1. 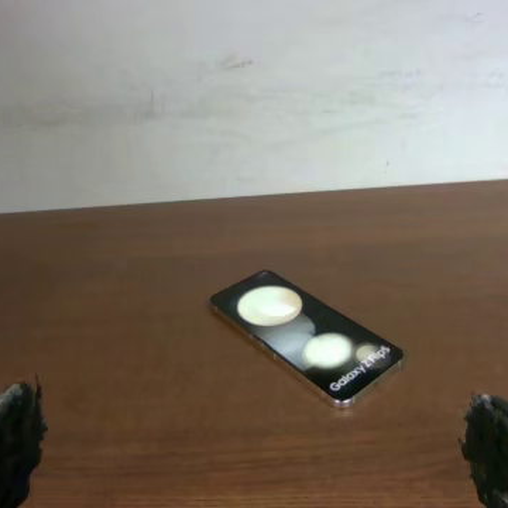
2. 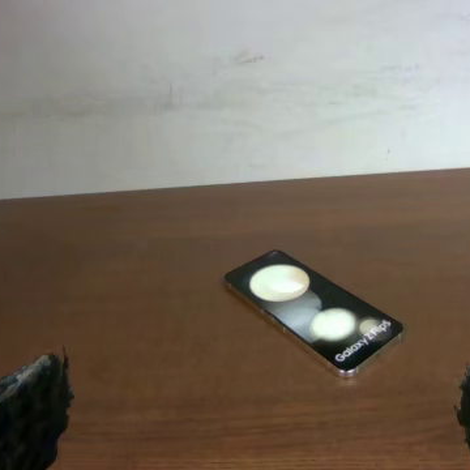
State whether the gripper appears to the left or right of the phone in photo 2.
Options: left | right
left
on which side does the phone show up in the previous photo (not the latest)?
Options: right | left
right
